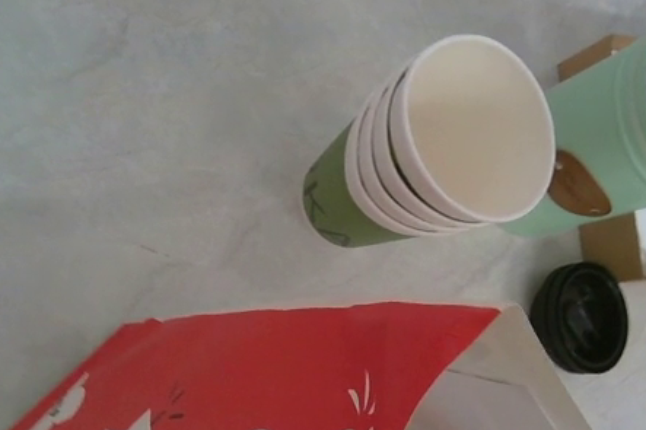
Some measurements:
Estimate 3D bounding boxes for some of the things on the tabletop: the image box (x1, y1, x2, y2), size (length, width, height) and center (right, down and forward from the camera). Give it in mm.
- paper cup: [389, 35, 556, 223]; [88, 84, 156]; [41, -24, 333] mm
- black plastic lid: [529, 262, 629, 373]; [85, 85, 35]; [205, 83, 449] mm

